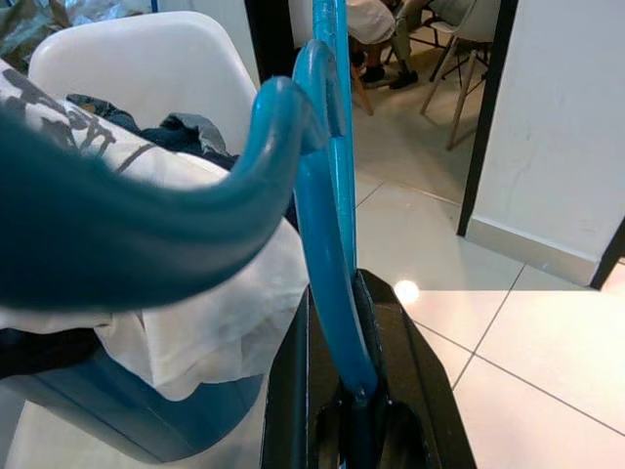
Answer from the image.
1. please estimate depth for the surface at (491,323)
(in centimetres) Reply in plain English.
From the viewpoint of this photo, the surface at (491,323) is 95.4 centimetres away.
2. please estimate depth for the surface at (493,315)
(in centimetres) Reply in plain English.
From the viewpoint of this photo, the surface at (493,315) is 96.8 centimetres away.
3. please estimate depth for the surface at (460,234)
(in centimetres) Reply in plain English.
From the viewpoint of this photo, the surface at (460,234) is 114.7 centimetres away.
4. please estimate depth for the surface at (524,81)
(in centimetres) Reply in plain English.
From the viewpoint of this photo, the surface at (524,81) is 84.3 centimetres away.
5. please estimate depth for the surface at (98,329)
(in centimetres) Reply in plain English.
From the viewpoint of this photo, the surface at (98,329) is 25.0 centimetres away.
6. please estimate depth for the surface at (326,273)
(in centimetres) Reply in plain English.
From the viewpoint of this photo, the surface at (326,273) is 6.2 centimetres away.
